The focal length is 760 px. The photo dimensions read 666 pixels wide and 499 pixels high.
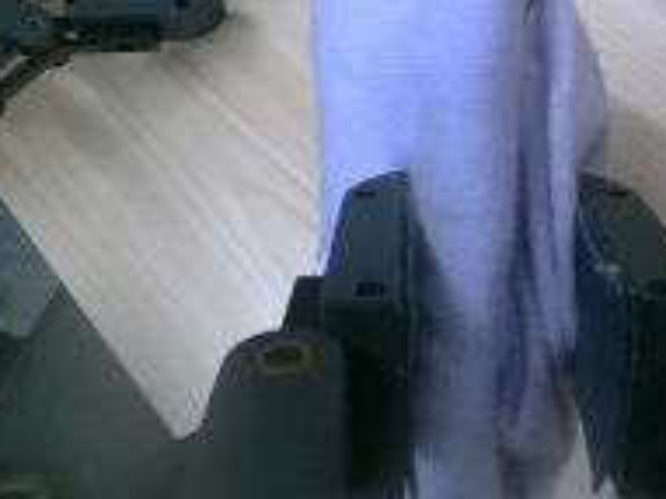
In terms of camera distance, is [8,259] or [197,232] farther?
[8,259]

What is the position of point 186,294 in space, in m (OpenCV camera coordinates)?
(-0.042, 0.013, 0.231)

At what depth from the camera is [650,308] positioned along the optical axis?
7.1 cm

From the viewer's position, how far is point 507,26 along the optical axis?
3.44 inches

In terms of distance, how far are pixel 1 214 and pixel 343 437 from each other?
4.946 feet

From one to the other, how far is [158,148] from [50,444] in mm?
197

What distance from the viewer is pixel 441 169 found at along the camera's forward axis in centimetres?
9.2

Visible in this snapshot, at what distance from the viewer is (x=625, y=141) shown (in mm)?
153

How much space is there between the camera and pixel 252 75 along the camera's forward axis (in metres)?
0.214

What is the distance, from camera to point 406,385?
0.253 ft

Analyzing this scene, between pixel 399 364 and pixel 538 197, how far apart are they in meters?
0.033

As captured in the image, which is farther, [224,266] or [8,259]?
[8,259]

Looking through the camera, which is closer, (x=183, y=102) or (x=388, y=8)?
(x=388, y=8)

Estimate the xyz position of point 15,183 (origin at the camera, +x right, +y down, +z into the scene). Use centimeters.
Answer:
(-10.9, -2.4, 27.7)

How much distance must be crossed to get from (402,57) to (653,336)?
0.046 m

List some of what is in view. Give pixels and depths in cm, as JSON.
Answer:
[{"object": "lilac rolled cloth", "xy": [451, 106], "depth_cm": 9.1}]

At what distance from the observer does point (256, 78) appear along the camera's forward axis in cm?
21.3

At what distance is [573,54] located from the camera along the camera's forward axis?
99 mm
